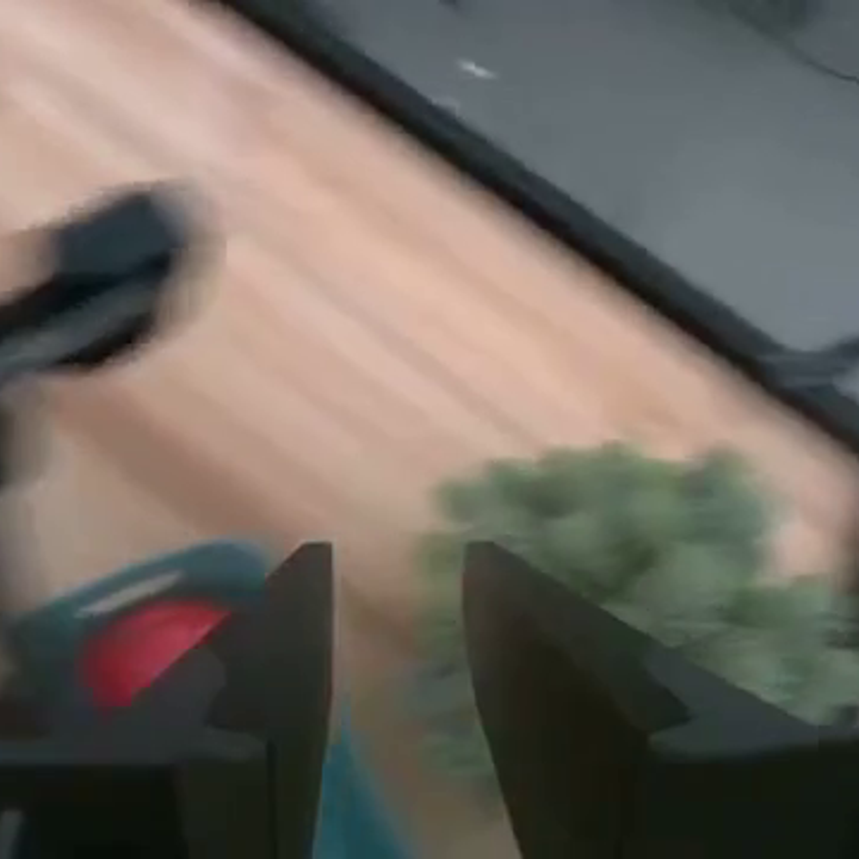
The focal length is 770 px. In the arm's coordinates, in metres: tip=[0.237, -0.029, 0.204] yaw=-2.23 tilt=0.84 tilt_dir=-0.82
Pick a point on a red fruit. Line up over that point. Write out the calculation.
Red fruit: pixel (137, 647)
Spot straight below the gripper: (263, 729)
Offset right in the picture ≈ -0.049 m
Offset up in the picture ≈ 0.020 m
Picture right, in the arm's axes = (cos(yaw), sin(yaw)) = (cos(-2.23), sin(-2.23)) = (-0.612, -0.790)
Picture up, in the arm's axes = (-sin(yaw), cos(yaw)) = (0.790, -0.612)
Move = offset right · picture right + offset up · picture up = -0.049 · (-0.612, -0.790) + 0.020 · (0.790, -0.612) = (0.046, 0.026) m
Goal = tip + move = (0.237, -0.029) + (0.046, 0.026) = (0.283, -0.003) m
Length of the move = √(0.046² + 0.026²) = 0.053 m
Lined up before moving (within 0.02 m)? 0.053 ≥ 0.02, so no
